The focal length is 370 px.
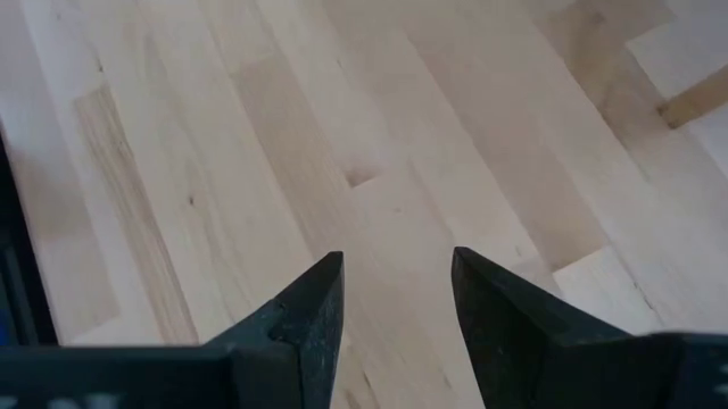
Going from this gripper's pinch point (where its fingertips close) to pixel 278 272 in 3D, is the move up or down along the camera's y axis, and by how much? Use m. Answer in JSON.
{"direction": "down", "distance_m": 0.029}

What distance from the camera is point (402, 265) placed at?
9.96 inches

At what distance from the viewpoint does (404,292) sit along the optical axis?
249 millimetres

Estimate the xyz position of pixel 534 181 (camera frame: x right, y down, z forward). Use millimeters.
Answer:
(119, -16, 259)

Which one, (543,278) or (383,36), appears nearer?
(543,278)

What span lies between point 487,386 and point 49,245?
325 millimetres

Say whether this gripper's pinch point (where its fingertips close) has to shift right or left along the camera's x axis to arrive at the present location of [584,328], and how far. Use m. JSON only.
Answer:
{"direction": "right", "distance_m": 0.026}

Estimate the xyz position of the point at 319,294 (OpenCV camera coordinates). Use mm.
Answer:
(-9, 18, 75)

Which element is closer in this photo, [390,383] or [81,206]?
[390,383]

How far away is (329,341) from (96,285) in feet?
0.869

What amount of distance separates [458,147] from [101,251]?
272 millimetres

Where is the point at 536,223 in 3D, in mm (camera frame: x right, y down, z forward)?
(118, 13, 253)

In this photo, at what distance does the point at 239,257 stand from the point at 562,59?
0.280 metres

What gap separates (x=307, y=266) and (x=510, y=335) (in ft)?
0.649

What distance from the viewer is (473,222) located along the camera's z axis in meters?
0.256

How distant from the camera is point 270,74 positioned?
0.953ft

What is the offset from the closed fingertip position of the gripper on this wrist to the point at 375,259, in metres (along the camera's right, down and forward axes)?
(-0.002, 0.020, 0.146)

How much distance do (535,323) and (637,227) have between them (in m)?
0.241

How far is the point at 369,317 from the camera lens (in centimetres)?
24.7

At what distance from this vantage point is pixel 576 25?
0.924 ft

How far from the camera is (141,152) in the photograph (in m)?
0.284

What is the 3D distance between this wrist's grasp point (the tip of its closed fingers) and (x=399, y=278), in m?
0.146

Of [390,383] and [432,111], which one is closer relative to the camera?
[390,383]

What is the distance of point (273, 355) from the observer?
1.95 inches

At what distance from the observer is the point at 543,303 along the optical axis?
0.230 feet
